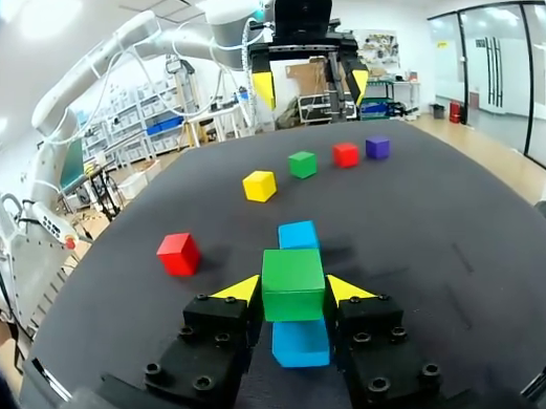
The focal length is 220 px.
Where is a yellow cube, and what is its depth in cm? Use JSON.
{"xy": [260, 184], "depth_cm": 27.7}
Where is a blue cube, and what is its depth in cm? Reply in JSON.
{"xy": [296, 236], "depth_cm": 17.7}
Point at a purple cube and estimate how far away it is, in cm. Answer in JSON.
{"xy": [376, 145], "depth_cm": 34.7}
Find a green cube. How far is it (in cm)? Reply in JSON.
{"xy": [292, 278], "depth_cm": 9.9}
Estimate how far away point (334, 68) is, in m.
2.147
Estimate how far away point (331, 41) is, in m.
0.223
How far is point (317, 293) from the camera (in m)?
0.093
